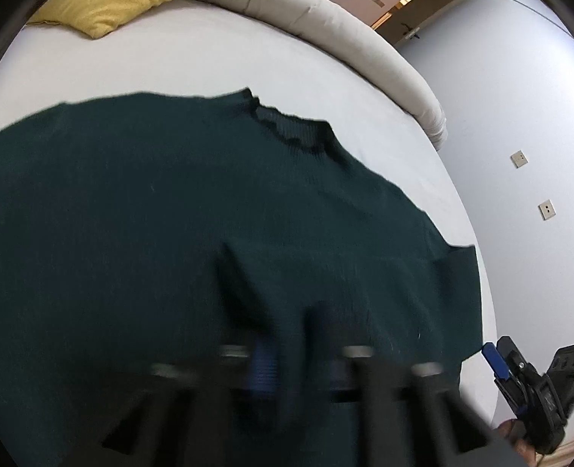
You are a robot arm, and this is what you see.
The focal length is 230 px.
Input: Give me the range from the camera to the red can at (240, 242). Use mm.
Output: can't see any red can
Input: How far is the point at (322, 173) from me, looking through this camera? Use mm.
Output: about 199 mm
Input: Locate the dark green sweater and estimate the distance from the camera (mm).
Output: (179, 219), 115 mm
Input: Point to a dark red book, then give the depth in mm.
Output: not in this picture
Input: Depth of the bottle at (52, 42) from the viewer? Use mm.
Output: not found
